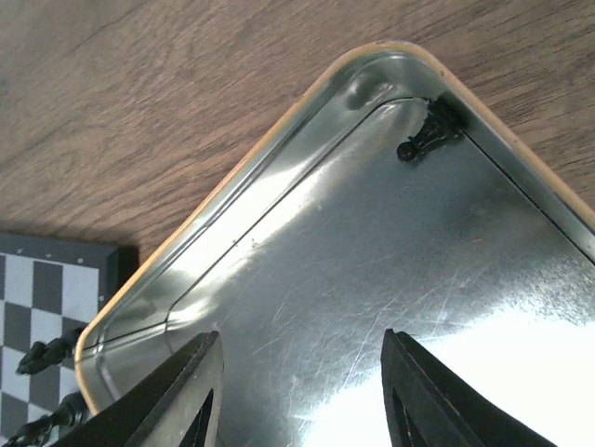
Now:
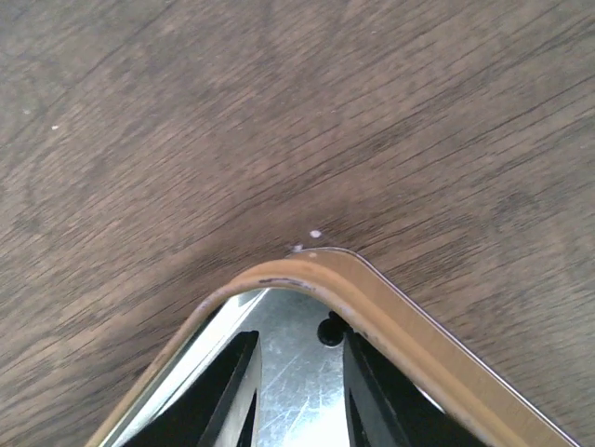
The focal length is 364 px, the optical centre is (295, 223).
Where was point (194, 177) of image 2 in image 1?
[321, 37]
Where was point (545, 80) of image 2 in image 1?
out of view
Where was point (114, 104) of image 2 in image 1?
out of view
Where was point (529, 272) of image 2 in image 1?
[592, 119]
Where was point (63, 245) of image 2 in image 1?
[210, 89]
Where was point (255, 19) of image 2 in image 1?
out of view
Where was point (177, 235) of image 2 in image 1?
[299, 82]
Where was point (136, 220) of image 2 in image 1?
[269, 70]
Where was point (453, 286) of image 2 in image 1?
[520, 128]
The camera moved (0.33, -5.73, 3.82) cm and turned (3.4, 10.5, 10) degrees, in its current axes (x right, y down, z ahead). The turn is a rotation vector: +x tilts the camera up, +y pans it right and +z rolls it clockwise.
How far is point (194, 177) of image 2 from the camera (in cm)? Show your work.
Match in image 1: (321, 37)
Lens distortion: small
With the camera's turn undone = (321, 37) rotated by (-3.4, -10.5, -10) degrees = (224, 66)
Disparity in y = 66 - 177 = -111 px
Pixels from centre = 66 - 223 = -157 px
Depth = (focal length * move down - pixels from centre * move ahead) / disparity = (364 * (-5.73) - (-157) * 3.82) / (-111) = (-2085.72 - (-599.74)) / (-111) = -1485.98 / (-111) = 13.4 cm
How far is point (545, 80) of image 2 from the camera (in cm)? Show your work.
Match in image 1: out of view, so can't triangulate
Depth ≈ 10.3 cm
